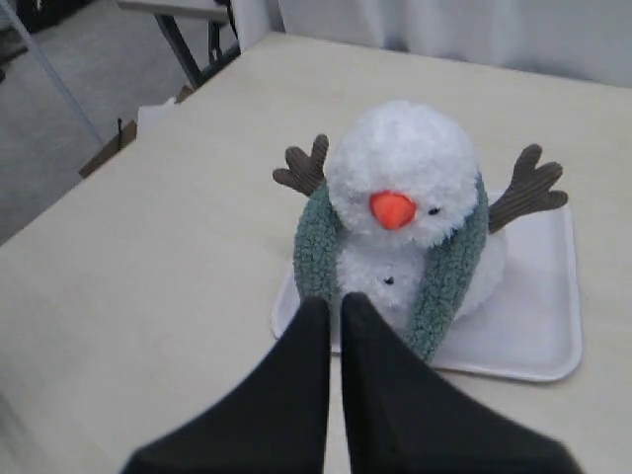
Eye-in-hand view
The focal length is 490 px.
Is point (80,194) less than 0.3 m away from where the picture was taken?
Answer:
No
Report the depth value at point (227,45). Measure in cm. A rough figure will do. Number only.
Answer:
146
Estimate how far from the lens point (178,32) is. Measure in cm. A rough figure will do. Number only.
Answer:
131
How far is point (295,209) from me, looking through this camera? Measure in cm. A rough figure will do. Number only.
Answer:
56
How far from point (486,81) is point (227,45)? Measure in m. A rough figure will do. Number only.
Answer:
1.01
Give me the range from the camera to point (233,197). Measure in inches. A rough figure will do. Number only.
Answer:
24
